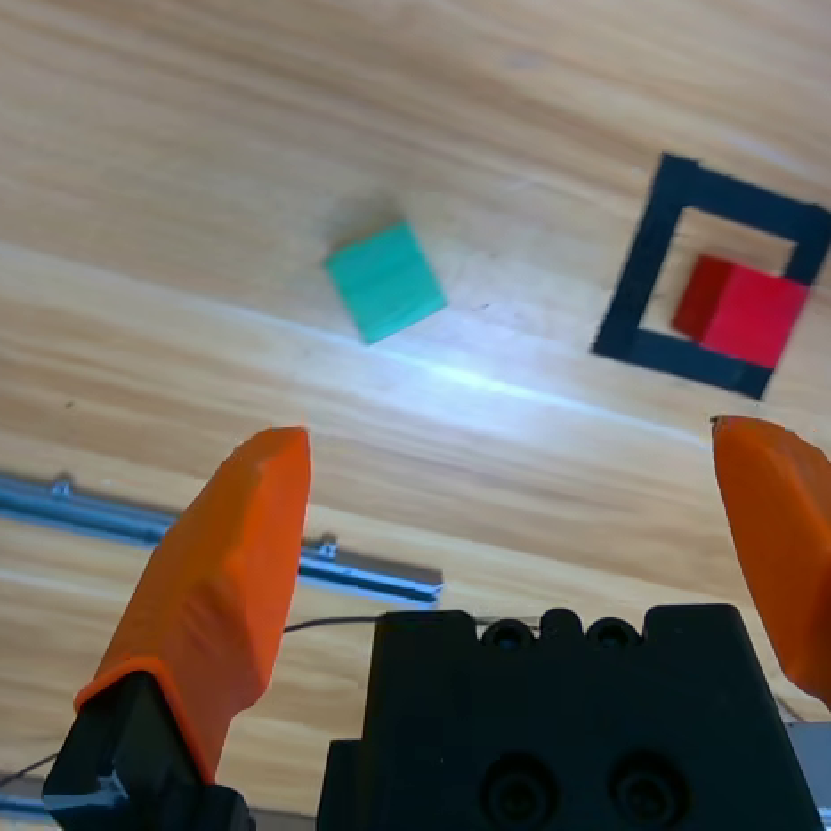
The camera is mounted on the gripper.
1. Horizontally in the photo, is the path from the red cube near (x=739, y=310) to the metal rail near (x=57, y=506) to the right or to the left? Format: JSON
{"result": "left"}
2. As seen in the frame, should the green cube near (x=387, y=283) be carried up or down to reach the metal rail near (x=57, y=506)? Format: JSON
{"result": "down"}
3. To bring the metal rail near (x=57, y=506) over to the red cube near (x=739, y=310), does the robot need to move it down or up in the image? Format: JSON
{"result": "up"}
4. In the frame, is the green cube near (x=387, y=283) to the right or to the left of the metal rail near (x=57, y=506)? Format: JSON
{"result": "right"}
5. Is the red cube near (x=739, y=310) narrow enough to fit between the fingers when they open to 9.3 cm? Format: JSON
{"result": true}
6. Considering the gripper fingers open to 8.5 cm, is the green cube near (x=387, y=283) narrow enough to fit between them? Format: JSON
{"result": true}
